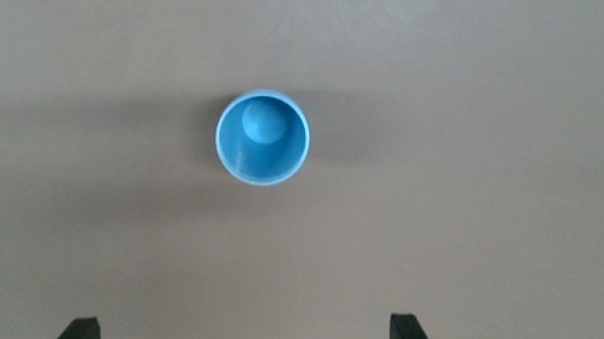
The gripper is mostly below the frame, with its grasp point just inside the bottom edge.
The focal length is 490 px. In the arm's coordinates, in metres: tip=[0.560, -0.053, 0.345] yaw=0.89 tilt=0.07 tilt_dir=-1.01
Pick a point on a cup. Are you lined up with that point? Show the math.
Cup: pixel (262, 130)
Spot straight below the gripper: (271, 142)
Gap right in the image ≈ -0.009 m
Gap up in the image ≈ 0.012 m
Image right, in the arm's axes = (cos(yaw), sin(yaw)) = (cos(0.89), sin(0.89)) = (0.629, 0.777)
Image up, in the arm's axes = (-sin(yaw), cos(yaw)) = (-0.777, 0.629)
Move = gap right × image right + gap up × image up = -0.009 × (0.629, 0.777) + 0.012 × (-0.777, 0.629) = (-0.015, 0.001) m
Goal = tip + move = (0.560, -0.053) + (-0.015, 0.001) = (0.545, -0.052) m
Distance to move = √((-0.015)² + 0.001²) = 0.015 m
Lined up (within 0.02 m)? 0.015 < 0.02, so yes
